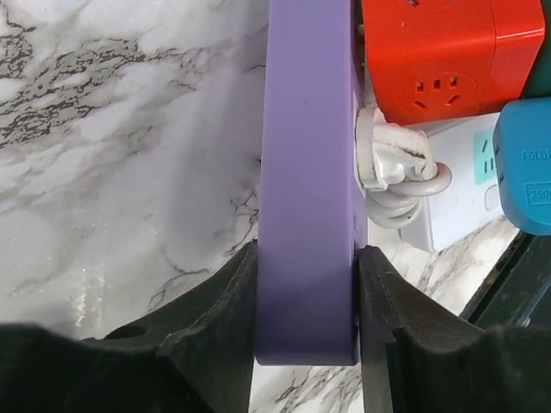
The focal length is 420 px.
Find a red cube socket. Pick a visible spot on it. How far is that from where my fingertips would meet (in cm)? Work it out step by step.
Where the fingertips would meet: pixel (314, 255), depth ≈ 14.9 cm
Red cube socket: pixel (453, 10), depth ≈ 14.1 cm
Ahead = object depth - fingertip depth = 14.1 - 14.9 = -0.8 cm
Right of the fingertips ≈ 4.8 cm
Down from the fingertips ≈ -8.4 cm
Distance = √(ahead² + right² + down²) = √((-0.8)² + 4.8² + (-8.4)²) = 9.7 cm
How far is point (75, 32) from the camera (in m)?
0.157
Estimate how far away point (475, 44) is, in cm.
13.9
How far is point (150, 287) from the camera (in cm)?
19.6
